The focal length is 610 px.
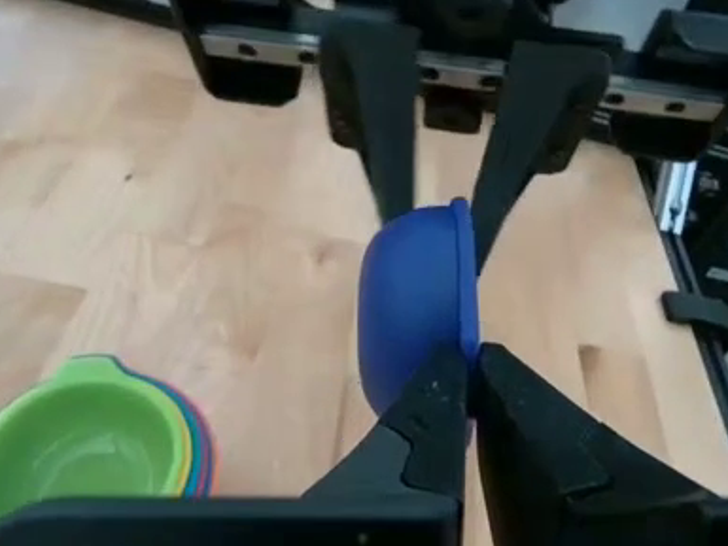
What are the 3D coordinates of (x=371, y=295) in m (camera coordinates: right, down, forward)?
(0.002, 0.005, 0.127)

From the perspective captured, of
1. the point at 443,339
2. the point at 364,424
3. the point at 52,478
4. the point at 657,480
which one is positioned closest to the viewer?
the point at 657,480

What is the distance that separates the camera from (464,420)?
2.96 inches

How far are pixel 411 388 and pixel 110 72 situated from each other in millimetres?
464

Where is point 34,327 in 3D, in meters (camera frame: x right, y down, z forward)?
(-0.161, 0.027, 0.313)

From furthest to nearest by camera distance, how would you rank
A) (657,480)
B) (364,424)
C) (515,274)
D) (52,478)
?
(515,274) → (364,424) → (52,478) → (657,480)

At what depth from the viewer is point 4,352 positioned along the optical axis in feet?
0.987

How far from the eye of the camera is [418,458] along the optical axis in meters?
0.066

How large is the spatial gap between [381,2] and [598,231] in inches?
12.98

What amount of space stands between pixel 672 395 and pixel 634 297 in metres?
0.081

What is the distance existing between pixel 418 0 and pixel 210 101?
1.043ft

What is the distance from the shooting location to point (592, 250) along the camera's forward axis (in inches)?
17.65

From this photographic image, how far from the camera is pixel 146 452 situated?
22.0 centimetres

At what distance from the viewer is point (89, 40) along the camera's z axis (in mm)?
497

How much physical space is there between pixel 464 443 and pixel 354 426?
247 mm

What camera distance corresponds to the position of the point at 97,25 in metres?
0.513

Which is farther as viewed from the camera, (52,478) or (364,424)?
(364,424)

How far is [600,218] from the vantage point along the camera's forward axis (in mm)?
478

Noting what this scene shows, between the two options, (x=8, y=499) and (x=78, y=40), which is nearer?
(x=8, y=499)

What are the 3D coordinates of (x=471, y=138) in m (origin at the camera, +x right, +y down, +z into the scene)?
(0.092, -0.114, 0.516)

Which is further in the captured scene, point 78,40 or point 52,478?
point 78,40

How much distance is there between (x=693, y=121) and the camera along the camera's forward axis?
19.6 cm

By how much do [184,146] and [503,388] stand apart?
38.9cm
